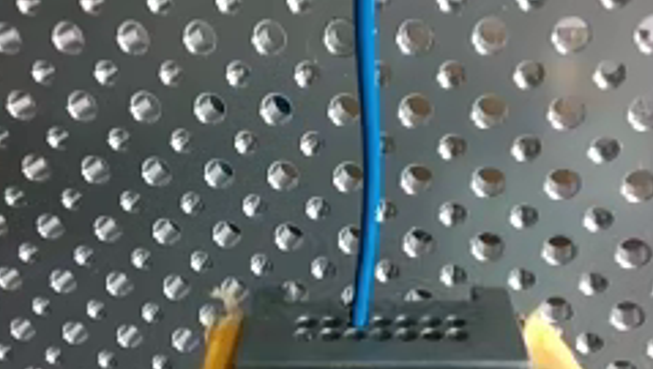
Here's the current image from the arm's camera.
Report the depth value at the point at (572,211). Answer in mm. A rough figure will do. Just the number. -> 226
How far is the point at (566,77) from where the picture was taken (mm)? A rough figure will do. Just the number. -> 212
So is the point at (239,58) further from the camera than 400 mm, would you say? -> No
